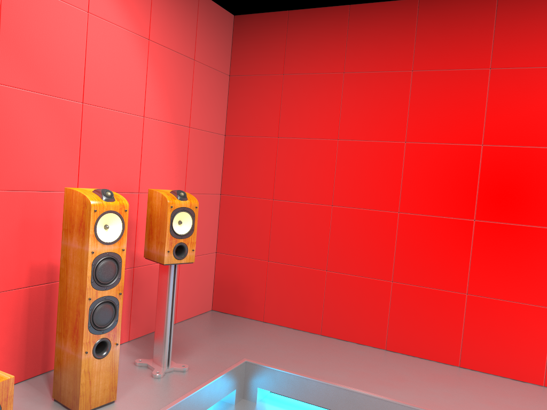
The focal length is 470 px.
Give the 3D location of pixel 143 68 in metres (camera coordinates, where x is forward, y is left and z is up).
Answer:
(3.06, 0.84, 0.88)

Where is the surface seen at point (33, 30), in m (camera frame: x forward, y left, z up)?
(2.34, 1.19, 0.86)

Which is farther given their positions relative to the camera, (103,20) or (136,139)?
(136,139)

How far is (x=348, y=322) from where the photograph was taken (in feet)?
11.6

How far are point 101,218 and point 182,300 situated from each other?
1.66 m

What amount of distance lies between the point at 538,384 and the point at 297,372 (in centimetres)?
153

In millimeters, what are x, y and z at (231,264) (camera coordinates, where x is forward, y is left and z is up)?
(3984, 353, -501)

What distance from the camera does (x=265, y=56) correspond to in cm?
382

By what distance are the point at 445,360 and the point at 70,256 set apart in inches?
98.5

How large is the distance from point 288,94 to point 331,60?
1.37ft

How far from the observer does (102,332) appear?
2.24 metres

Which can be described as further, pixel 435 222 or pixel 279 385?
pixel 435 222

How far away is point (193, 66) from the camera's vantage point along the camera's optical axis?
139 inches

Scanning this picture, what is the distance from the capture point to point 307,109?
3.67m

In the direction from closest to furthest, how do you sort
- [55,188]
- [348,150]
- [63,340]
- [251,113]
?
[63,340] < [55,188] < [348,150] < [251,113]

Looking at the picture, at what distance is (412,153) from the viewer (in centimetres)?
332

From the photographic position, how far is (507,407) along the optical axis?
2.64 meters

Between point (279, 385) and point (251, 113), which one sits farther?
point (251, 113)

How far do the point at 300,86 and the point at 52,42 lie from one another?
72.5 inches

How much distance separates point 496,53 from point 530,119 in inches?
19.3

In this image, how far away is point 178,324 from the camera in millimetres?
3615

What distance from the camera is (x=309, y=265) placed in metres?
3.67

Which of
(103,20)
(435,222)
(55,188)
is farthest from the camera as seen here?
(435,222)
